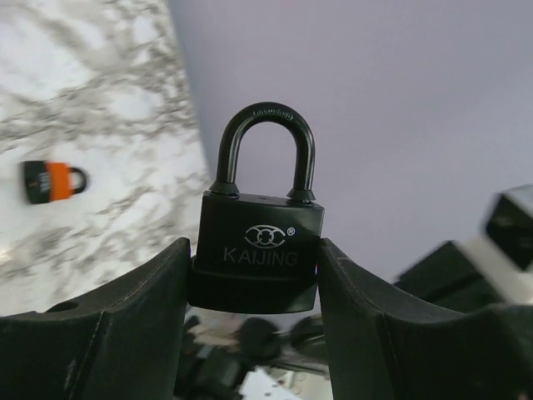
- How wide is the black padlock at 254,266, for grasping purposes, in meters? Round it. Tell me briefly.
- In reality, the black padlock at 254,266 is 0.05 meters wide.
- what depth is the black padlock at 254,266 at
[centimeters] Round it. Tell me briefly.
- The black padlock at 254,266 sits 13 centimeters from the camera.
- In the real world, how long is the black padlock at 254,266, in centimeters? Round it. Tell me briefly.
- The longest side of the black padlock at 254,266 is approximately 8 centimeters.
